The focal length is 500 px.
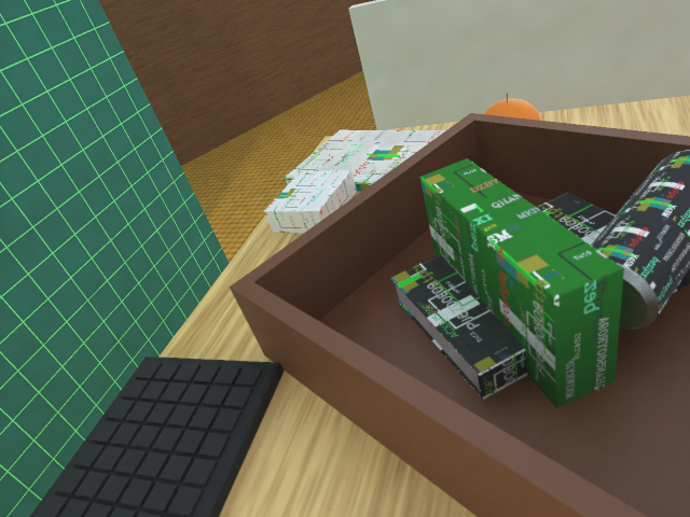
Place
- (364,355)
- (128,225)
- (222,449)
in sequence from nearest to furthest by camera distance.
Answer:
1. (364,355)
2. (222,449)
3. (128,225)

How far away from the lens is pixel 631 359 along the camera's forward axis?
31.8cm

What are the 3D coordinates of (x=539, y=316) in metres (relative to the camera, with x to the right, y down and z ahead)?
(0.107, 0.032, 0.276)

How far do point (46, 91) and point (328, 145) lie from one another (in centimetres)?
38.0

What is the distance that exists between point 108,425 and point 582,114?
59.1cm

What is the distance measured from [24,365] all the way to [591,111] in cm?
76.9

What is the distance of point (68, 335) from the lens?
0.695 meters

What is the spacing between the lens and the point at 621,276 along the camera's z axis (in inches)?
10.17

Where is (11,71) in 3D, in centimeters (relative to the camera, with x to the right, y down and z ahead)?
(-41.5, -23.3, 62.4)

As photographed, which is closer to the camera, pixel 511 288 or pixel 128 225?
pixel 511 288

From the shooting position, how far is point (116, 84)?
0.772 m

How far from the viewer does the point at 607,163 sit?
41.3 centimetres

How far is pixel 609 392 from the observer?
303 mm

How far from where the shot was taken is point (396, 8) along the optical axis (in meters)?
0.846

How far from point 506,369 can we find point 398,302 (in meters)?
0.119

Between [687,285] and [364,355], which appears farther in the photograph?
[687,285]

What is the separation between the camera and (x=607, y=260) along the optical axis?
263mm

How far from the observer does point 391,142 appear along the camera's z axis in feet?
2.119

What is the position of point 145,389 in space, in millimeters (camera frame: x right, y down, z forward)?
(-157, 103, 394)

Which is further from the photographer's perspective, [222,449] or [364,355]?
[222,449]

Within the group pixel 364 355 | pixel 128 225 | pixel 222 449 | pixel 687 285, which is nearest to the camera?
pixel 364 355

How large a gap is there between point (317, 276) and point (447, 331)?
0.386 ft

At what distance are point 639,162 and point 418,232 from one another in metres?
0.189
